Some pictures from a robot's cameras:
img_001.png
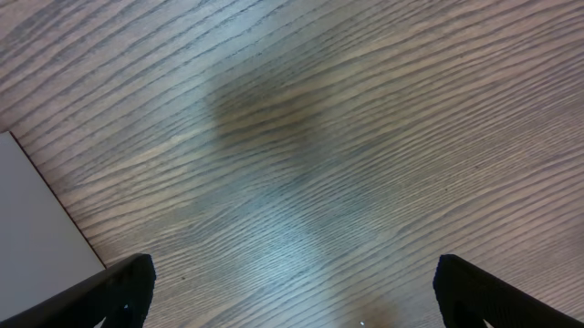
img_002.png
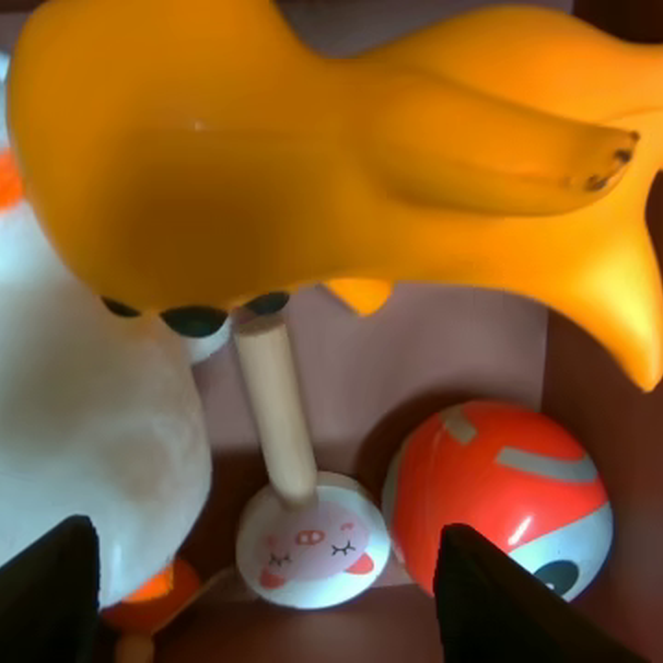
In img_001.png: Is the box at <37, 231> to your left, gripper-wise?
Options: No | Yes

Yes

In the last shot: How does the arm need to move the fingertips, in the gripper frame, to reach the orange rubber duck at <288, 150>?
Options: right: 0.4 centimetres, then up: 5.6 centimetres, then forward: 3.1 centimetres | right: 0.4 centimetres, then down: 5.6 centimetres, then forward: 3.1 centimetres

right: 0.4 centimetres, then up: 5.6 centimetres, then forward: 3.1 centimetres

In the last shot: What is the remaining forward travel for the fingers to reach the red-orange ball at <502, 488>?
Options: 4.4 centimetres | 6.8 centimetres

4.4 centimetres

